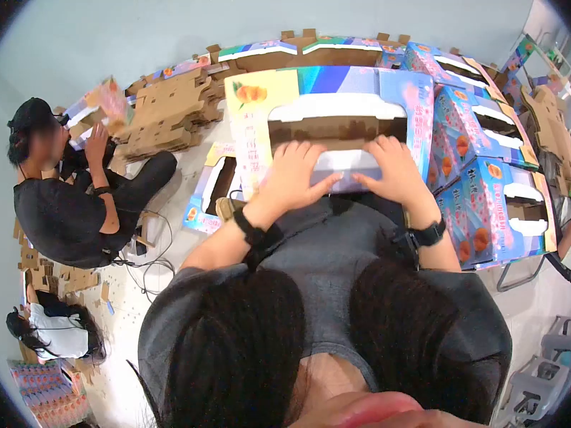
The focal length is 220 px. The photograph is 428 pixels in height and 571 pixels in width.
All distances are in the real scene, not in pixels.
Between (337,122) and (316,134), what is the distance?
0.055m

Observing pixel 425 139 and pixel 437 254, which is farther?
pixel 425 139

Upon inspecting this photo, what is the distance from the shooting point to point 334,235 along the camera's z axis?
0.401 meters

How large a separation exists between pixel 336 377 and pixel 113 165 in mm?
1650

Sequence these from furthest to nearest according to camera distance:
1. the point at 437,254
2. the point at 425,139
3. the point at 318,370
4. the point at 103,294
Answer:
the point at 103,294 → the point at 425,139 → the point at 437,254 → the point at 318,370

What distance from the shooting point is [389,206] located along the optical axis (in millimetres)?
409

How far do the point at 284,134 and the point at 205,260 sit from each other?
30.3 cm

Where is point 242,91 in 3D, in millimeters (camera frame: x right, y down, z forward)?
(-74, -210, 327)

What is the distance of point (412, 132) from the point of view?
349 millimetres

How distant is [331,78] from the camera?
31.7 cm

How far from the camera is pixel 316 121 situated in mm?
432

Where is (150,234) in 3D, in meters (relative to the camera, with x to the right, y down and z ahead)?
(-0.713, 0.108, 0.996)

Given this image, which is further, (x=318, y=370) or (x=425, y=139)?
(x=425, y=139)

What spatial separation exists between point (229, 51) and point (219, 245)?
125.6 centimetres

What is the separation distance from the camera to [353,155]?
399 millimetres

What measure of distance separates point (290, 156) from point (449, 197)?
1.661 feet

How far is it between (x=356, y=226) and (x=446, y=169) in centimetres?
38.6

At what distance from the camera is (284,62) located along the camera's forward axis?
1.132 m

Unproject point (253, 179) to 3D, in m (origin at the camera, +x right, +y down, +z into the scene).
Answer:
(-0.061, -0.065, 0.413)

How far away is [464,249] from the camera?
17.10 inches

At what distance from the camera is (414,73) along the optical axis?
0.948ft

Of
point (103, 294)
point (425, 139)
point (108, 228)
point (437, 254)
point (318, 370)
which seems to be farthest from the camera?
point (103, 294)
